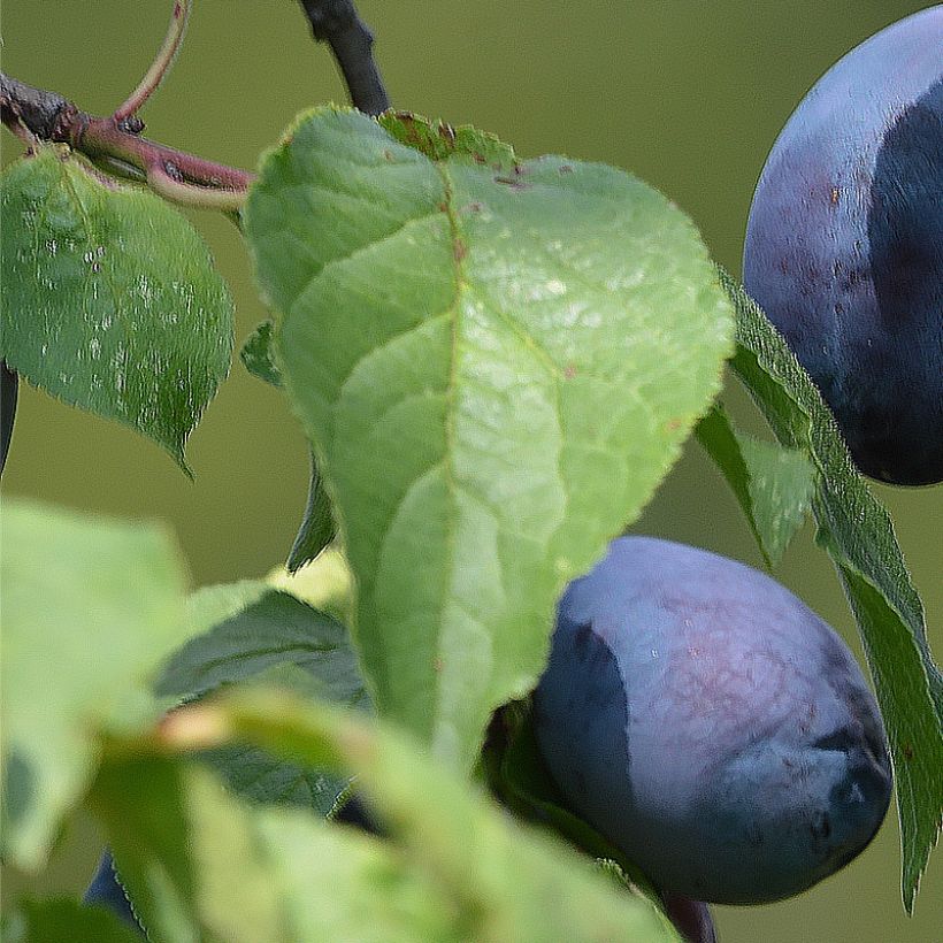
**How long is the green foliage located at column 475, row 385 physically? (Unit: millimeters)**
58

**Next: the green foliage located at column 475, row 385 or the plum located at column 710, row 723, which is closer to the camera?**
green foliage

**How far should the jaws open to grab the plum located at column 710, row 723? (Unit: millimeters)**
37

